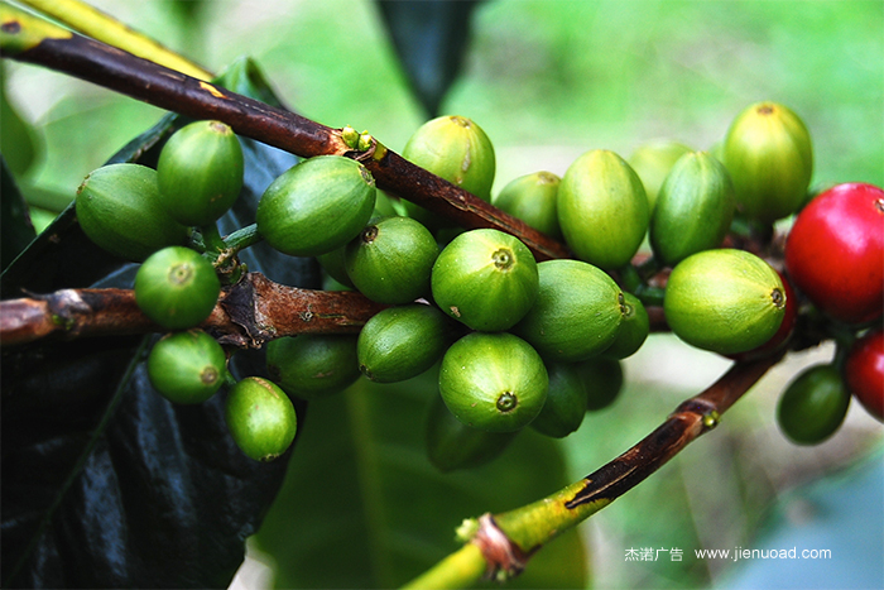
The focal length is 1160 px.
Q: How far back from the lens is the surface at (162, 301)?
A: The surface at (162, 301) sits about 9.9 centimeters away.
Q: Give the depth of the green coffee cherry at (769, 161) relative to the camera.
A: Close to 13.7 centimeters.
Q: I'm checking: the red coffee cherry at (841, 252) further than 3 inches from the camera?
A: Yes
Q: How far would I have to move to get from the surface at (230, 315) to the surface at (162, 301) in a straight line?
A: They're about 1.0 centimeters apart.
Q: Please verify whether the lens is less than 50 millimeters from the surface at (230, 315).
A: No
